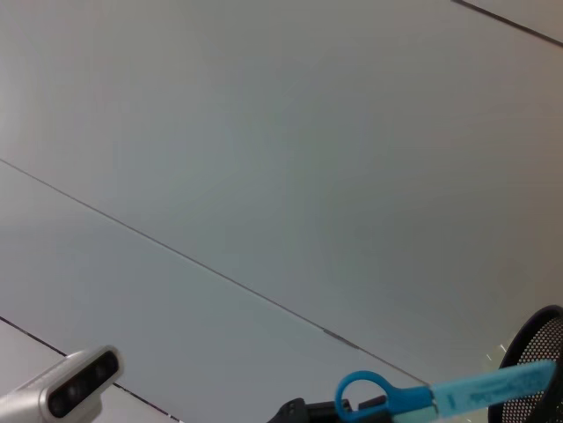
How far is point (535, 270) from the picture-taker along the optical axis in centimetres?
49.6

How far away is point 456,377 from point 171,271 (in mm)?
374

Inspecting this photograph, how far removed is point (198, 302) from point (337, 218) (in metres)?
0.27

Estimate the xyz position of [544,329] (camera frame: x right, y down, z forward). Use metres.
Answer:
(0.159, 0.072, 0.334)

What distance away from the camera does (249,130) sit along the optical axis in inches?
20.97

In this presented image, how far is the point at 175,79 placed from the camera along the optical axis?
20.97 inches

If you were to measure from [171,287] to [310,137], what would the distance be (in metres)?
0.33

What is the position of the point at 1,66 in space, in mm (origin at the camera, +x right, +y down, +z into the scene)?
(-328, -168, 617)

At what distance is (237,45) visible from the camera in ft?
1.60

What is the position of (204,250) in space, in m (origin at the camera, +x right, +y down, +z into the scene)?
(-0.102, 0.047, 0.657)

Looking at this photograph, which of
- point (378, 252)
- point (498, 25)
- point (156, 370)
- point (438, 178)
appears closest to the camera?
point (498, 25)

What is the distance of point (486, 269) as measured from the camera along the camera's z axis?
0.52 m

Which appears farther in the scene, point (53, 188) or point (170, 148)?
point (53, 188)

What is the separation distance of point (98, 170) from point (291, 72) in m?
0.30

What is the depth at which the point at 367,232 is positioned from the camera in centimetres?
54.5

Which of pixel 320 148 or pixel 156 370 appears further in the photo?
pixel 156 370

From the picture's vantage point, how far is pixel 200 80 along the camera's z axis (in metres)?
0.52

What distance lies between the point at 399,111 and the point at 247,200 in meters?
0.20

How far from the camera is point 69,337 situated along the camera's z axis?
91.5 centimetres

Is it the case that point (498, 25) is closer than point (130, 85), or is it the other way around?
point (498, 25)

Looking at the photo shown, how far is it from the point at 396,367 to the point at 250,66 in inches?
15.24

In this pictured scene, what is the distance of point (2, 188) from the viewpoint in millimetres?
750

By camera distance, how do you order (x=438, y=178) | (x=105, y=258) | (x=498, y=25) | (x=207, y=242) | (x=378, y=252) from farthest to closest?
(x=105, y=258), (x=207, y=242), (x=378, y=252), (x=438, y=178), (x=498, y=25)
